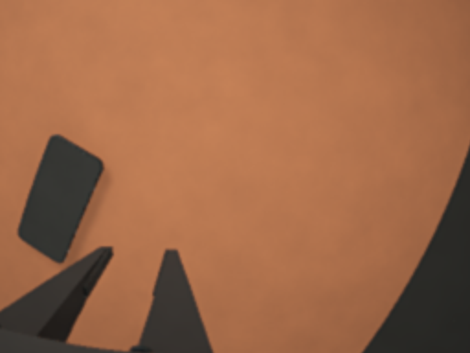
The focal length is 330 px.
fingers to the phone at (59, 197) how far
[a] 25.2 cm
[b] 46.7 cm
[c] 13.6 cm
a
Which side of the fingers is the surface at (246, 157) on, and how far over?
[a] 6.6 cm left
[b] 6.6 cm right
b
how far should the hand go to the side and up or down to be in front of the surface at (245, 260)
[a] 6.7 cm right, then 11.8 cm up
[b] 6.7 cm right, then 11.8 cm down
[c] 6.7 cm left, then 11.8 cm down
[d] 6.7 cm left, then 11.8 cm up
b
